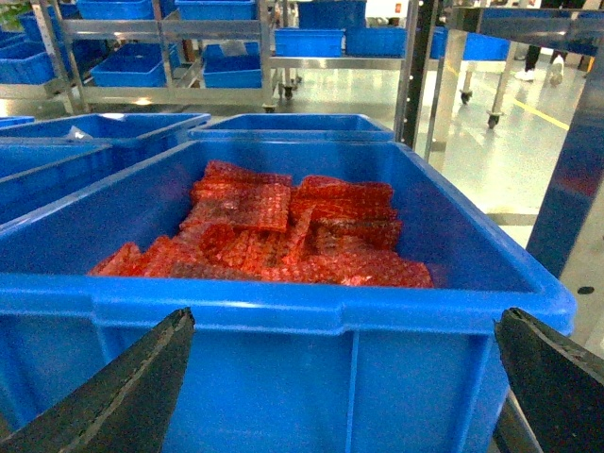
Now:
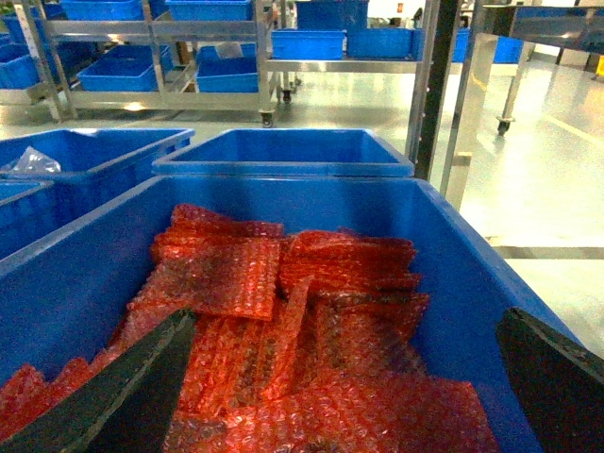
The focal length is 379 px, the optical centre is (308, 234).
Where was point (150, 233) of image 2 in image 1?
[187, 182]
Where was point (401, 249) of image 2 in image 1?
[382, 189]
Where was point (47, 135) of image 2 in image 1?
[84, 118]
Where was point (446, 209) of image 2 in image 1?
[415, 157]
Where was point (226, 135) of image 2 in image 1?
[239, 118]
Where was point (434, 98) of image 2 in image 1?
[416, 84]
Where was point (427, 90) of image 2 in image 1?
[411, 78]
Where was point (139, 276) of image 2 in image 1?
[183, 210]
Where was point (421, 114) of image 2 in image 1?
[405, 99]
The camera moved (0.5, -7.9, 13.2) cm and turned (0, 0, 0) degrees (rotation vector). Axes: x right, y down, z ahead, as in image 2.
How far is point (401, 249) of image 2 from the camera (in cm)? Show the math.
Match in image 1: (382, 189)
Lens distortion: small
Without the rotation = (382, 189) rotated by (0, 0, 0) degrees = (382, 189)
Disparity in y = 189 − 249 = -60 px
Pixels from centre = 189 − 234 = -45 px
Depth = (focal length × move down − pixels from centre × move ahead) ÷ disparity = (379 × (-7.9) − (-45) × 13.2) ÷ (-60) = (-2994.1 − (-594)) ÷ (-60) = -2400.1 ÷ (-60) = 40.0 cm
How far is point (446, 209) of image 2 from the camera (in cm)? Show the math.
Match in image 1: (415, 157)
Lens distortion: small
Without the rotation = (415, 157) rotated by (0, 0, 0) degrees = (415, 157)
Disparity in y = 157 − 209 = -52 px
Pixels from centre = 157 − 234 = -77 px
Depth = (focal length × move down − pixels from centre × move ahead) ÷ disparity = (379 × (-7.9) − (-77) × 13.2) ÷ (-52) = (-2994.1 − (-1016.4)) ÷ (-52) = -1977.7 ÷ (-52) = 38.0 cm
